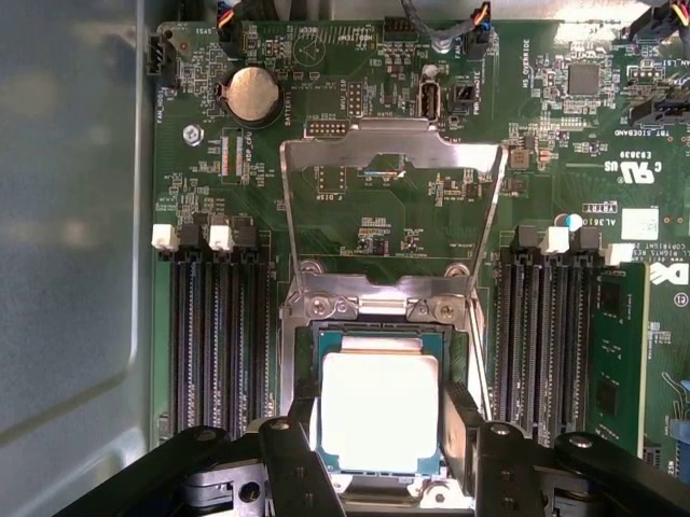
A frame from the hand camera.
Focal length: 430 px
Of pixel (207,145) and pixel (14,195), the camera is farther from pixel (207,145).
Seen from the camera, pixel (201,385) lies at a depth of sixteen centimetres.
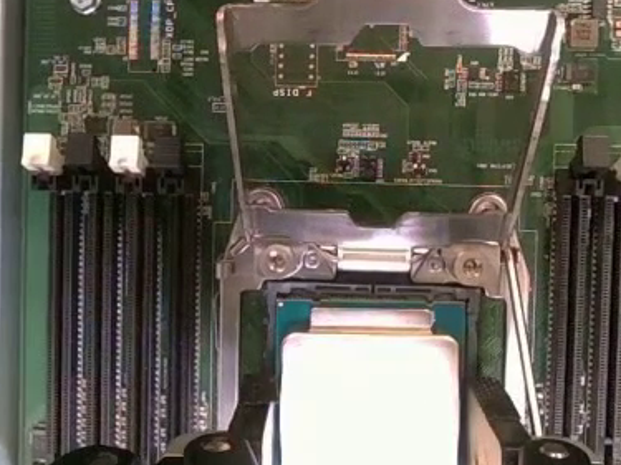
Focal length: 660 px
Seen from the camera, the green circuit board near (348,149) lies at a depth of sixteen centimetres.
